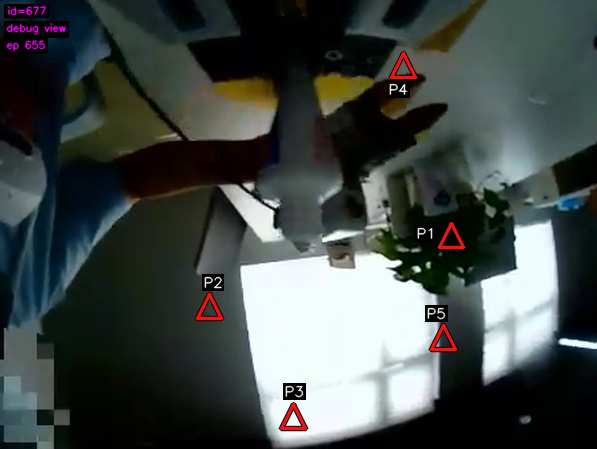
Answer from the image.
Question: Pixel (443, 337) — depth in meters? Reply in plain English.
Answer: The picture puts pixel (443, 337) at a depth of 2.37 m.

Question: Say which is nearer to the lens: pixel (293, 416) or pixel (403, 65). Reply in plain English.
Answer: Between pixel (293, 416) and pixel (403, 65), the lens is nearest to pixel (403, 65).

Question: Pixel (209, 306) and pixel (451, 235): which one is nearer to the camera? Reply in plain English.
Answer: In this photo, of pixel (209, 306) and pixel (451, 235), the one closer to the camera is pixel (451, 235).

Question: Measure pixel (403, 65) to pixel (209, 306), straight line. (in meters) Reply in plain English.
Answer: Measured in 3D, the distance from pixel (403, 65) to pixel (209, 306) is 2.35 m.

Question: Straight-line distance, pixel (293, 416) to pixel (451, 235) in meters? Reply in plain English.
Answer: The distance separating pixel (293, 416) and pixel (451, 235) is roughly 2.40 m.

